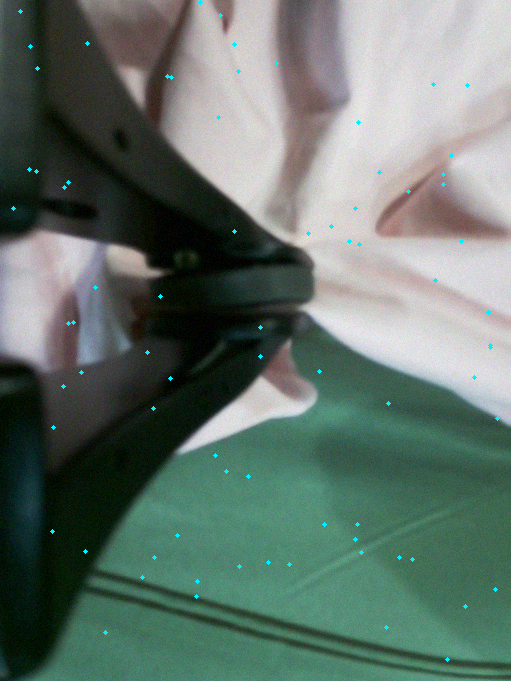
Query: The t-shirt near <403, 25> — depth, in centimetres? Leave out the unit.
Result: 17.2
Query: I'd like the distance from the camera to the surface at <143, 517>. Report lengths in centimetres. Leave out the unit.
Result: 18.5
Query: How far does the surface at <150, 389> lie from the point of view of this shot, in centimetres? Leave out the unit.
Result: 7.0
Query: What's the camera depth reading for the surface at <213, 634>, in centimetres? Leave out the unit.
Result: 19.4
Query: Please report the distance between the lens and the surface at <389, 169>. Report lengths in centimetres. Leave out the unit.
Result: 17.1
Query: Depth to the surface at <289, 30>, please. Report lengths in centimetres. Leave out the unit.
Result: 16.0
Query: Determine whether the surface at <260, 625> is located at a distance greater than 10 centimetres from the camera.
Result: yes
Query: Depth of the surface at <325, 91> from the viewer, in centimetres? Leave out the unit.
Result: 15.9
